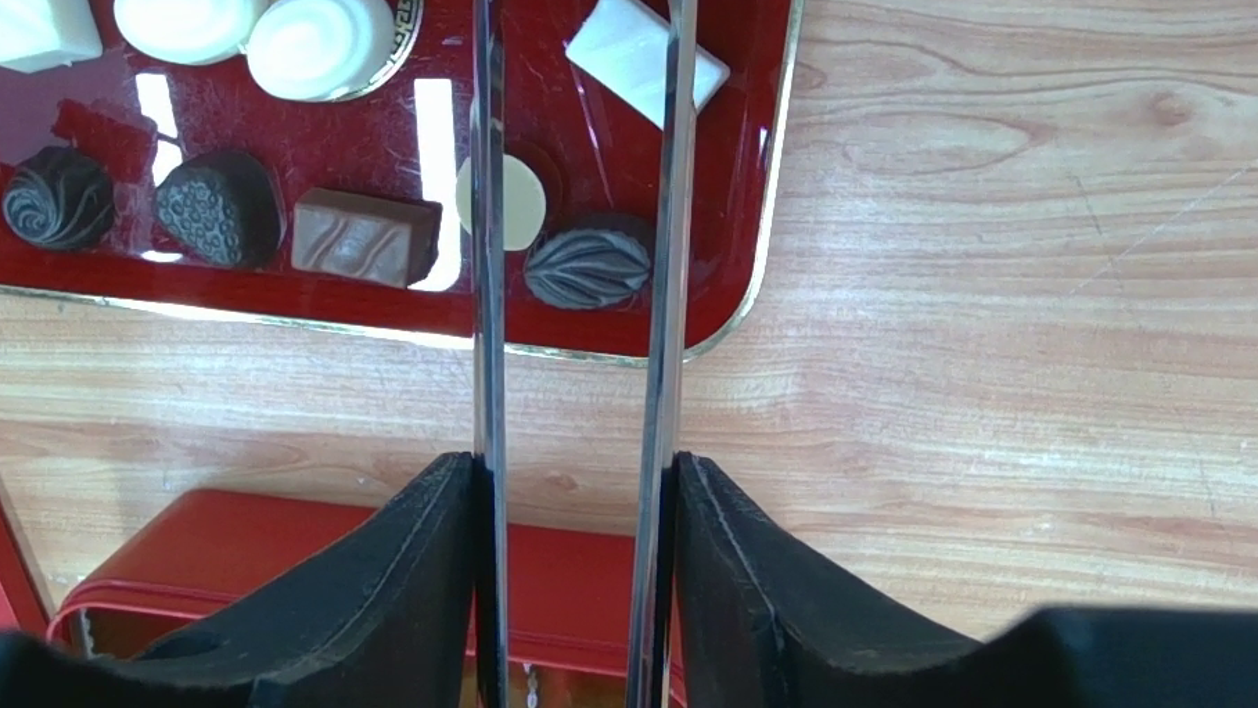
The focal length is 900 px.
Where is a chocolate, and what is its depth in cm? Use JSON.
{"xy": [57, 207], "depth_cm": 24.3}
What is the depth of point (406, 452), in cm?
27.5
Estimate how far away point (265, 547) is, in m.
0.26
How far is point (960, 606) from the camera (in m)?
0.26
